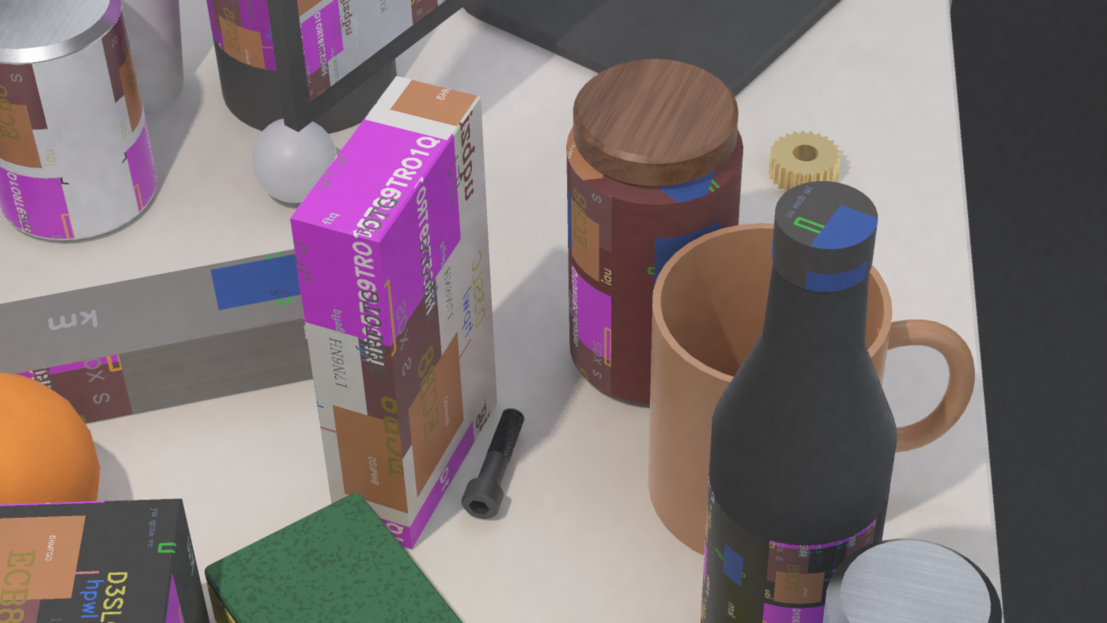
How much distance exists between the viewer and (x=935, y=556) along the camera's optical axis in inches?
24.37

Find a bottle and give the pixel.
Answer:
[800,424]

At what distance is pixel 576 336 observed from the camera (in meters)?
0.843

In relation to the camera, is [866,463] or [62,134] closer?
[866,463]

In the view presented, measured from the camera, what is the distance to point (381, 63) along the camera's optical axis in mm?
878

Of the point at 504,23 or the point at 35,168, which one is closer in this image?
the point at 35,168

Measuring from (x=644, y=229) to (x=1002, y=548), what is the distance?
120.1 centimetres

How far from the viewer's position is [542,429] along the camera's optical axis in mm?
840

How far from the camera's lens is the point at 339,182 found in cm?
70.2

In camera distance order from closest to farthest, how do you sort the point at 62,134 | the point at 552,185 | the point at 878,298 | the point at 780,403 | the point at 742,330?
the point at 780,403, the point at 878,298, the point at 742,330, the point at 62,134, the point at 552,185

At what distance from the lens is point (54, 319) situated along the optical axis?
2.750ft

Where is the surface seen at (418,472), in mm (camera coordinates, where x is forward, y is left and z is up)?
(779, 52, -62)

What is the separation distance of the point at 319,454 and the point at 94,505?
0.439ft

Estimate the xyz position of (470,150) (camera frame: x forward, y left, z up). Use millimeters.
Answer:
(741, 30, 59)

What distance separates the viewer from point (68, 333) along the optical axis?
83.2 cm

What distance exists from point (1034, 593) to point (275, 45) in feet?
4.003

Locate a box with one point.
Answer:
(400, 302)

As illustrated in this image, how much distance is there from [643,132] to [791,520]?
18.9cm

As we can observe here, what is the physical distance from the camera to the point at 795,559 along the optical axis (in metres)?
0.652
